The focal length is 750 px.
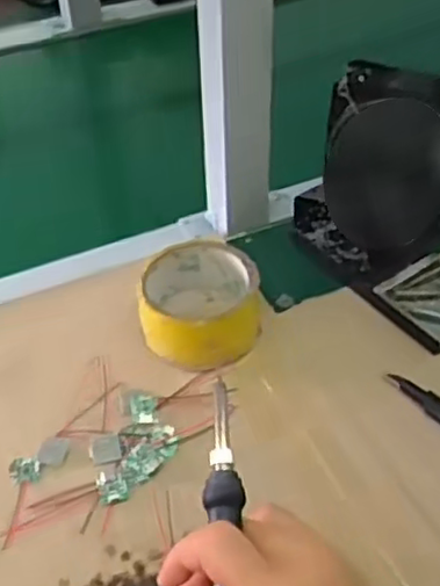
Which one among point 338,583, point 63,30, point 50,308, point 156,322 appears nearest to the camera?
point 338,583

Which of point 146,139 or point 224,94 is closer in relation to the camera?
point 224,94

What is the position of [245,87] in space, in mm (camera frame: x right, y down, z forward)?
(19, -150, 550)

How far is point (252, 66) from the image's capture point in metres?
0.54

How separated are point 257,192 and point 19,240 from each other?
0.46 metres

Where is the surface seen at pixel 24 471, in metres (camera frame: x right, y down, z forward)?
(-0.124, 0.114, 0.479)

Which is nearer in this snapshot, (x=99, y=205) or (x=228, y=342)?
(x=228, y=342)

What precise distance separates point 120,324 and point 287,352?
12.6 centimetres

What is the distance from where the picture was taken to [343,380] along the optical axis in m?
0.53

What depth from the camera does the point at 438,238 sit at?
2.057ft

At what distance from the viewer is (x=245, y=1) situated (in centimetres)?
50.8

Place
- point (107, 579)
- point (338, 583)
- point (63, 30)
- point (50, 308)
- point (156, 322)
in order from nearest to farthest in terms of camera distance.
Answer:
point (338, 583) → point (107, 579) → point (156, 322) → point (50, 308) → point (63, 30)

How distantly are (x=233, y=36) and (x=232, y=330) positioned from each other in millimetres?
203

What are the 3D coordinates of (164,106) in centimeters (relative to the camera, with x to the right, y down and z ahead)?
(-7.0, -23.6, 95.6)

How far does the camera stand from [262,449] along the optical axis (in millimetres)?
494

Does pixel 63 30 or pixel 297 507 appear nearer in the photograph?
pixel 297 507

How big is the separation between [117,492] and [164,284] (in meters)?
0.18

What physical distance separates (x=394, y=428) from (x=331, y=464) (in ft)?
0.16

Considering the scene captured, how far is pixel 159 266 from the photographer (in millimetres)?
577

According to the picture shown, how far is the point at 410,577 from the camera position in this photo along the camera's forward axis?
1.386 feet

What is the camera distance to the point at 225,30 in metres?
0.52

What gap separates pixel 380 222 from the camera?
589 mm

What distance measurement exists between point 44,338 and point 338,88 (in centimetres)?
30.4
